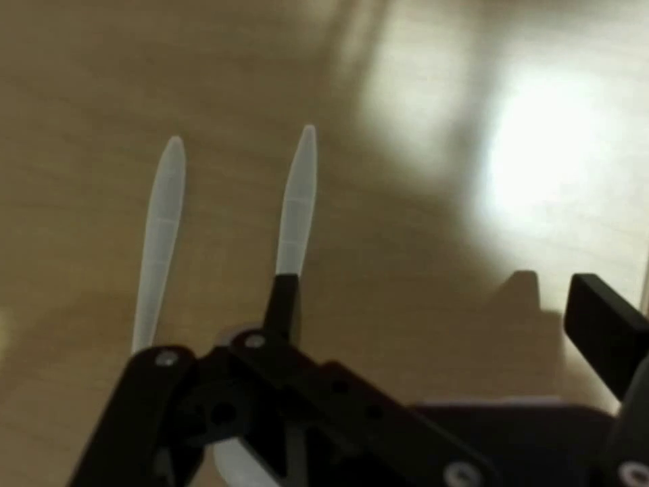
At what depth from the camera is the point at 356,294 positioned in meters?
0.181

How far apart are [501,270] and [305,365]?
0.331 feet

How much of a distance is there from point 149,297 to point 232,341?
0.258 feet

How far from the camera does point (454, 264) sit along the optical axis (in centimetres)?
17.9

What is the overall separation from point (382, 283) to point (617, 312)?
7.7 centimetres

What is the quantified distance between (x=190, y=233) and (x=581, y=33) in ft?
0.508

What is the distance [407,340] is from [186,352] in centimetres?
9.4

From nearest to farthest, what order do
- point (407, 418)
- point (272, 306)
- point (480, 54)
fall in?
point (407, 418)
point (272, 306)
point (480, 54)

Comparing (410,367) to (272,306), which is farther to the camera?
(410,367)

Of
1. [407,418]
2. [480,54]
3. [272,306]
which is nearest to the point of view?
[407,418]

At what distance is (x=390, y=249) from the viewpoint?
7.06 inches

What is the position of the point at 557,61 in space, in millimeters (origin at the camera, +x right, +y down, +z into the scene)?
(82, -64, 172)

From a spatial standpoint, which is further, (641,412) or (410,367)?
(410,367)

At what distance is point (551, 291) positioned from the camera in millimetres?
179

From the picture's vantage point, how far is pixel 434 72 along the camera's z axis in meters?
0.173

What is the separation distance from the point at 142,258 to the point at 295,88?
0.082 meters

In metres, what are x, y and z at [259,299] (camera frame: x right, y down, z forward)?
(-0.024, 0.020, 0.182)

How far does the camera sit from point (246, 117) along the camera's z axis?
0.176 meters

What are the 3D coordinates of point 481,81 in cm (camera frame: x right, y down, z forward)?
(5.5, -5.7, 17.3)

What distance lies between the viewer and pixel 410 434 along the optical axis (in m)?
0.077

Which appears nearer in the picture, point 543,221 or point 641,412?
point 641,412

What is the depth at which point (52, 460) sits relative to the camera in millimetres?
190

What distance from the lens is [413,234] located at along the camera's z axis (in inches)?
7.03
